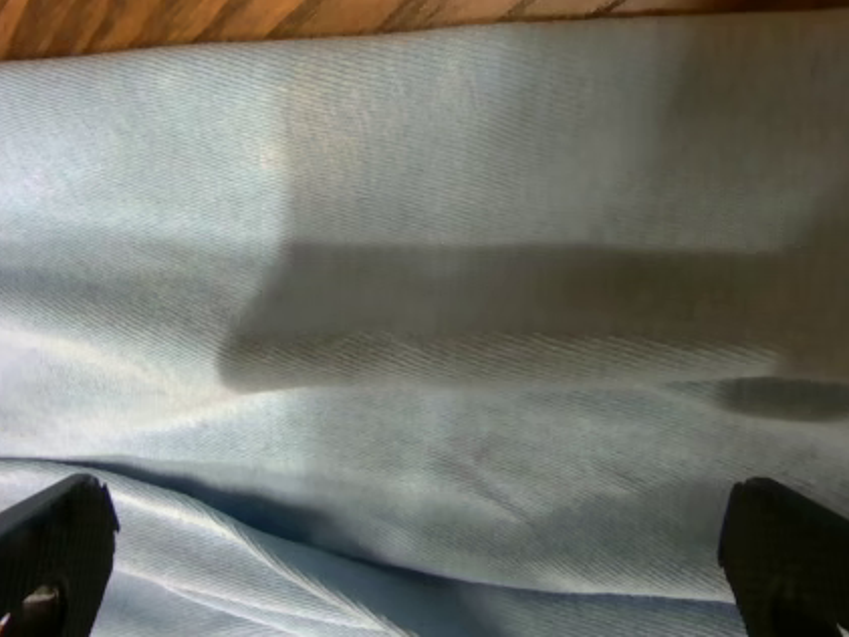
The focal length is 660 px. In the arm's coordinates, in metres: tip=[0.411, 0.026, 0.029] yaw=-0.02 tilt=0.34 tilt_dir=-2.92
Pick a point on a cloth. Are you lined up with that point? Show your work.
Cloth: at (426, 293)
Spot straight below the gripper: (478, 370)
Offset right in the image ≈ -0.010 m
Offset up in the image ≈ 0.015 m
Image right, in the arm's axes = (cos(yaw), sin(yaw)) = (cos(-0.02), sin(-0.02)) = (1.000, -0.020)
Image up, in the arm's axes = (-sin(yaw), cos(yaw)) = (0.020, 1.000)
Move = offset right × image right + offset up × image up = -0.010 × (1.000, -0.020) + 0.015 × (0.020, 1.000) = (-0.010, 0.015) m
New position = tip + move = (0.411, 0.026) + (-0.010, 0.015) = (0.401, 0.041) m
Distance to move = √((-0.010)² + 0.015²) = 0.018 m
Lined up (within 0.02 m)? 0.018 < 0.02, so yes
